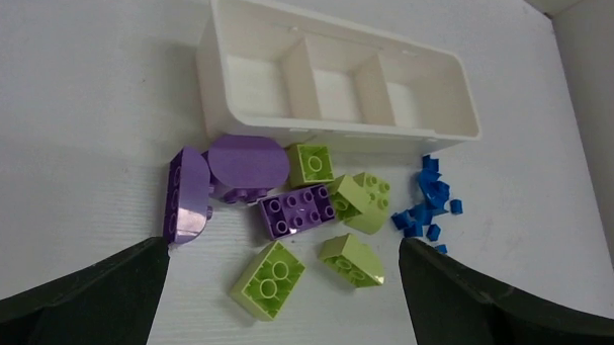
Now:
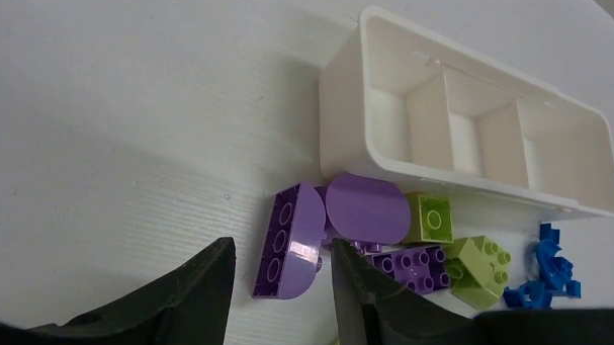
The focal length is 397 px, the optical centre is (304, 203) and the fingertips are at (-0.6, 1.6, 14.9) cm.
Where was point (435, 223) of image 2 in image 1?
[316, 166]
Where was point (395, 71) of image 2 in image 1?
[263, 41]
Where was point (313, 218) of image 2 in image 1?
[197, 175]
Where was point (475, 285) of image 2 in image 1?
[358, 213]
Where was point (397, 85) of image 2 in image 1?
[268, 53]
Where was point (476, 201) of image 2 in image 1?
[353, 143]
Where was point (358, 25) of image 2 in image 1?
[211, 7]
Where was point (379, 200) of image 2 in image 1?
[258, 154]
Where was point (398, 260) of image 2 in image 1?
[284, 201]
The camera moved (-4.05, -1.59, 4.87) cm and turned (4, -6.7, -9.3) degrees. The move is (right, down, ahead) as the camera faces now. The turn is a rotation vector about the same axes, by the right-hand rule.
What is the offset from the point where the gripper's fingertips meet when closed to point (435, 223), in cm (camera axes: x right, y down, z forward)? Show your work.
Match in image 1: (316, 166)
Lens distortion: small
Without the rotation = (316, 166) rotated by (-4, 6.7, 9.3) degrees = (366, 200)
Shift in x = 366 − 435 = -69 px
Pixels from centre = 366 − 304 = 62 px
Depth = (focal length × move right − pixels from centre × move ahead) / shift = (397 × (-4.05) − 62 × 4.87) / (-69) = (-1607.85 − 301.94) / (-69) = -1909.79 / (-69) = 27.7 cm
Right of the camera = (x − centre x) × depth / focal length = (435 − 304) × 27.7 / 397 = 9.1 cm
Down from the camera = (y − centre y) × depth / focal length = (223 − 203) × 27.7 / 397 = 1.4 cm
Offset = (right, down, depth) − fingertips = (9.1, 1.4, 27.7) − (-0.6, 1.6, 14.9) = (9.7, -0.2, 12.8) cm
Would the fingertips close on that exact spot? no
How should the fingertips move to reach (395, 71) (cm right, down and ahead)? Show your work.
Match in image 1: (263, 41)
Lens distortion: small
Without the rotation = (263, 41) rotated by (-4, 6.7, 9.3) degrees = (334, 72)
Shift in x = 334 − 395 = -61 px
Pixels from centre = 334 − 304 = 30 px
Depth = (focal length × move right − pixels from centre × move ahead) / shift = (397 × (-4.05) − 30 × 4.87) / (-61) = (-1607.85 − 146.1) / (-61) = -1753.95 / (-61) = 28.8 cm
Right of the camera = (x − centre x) × depth / focal length = (395 − 304) × 28.8 / 397 = 6.6 cm
Down from the camera = (y − centre y) × depth / focal length = (71 − 203) × 28.8 / 397 = -9.6 cm
Offset = (right, down, depth) − fingertips = (6.6, -9.6, 28.8) − (-0.6, 1.6, 14.9) = (7.2, -11.2, 13.9) cm
Would the fingertips close on that exact spot? no
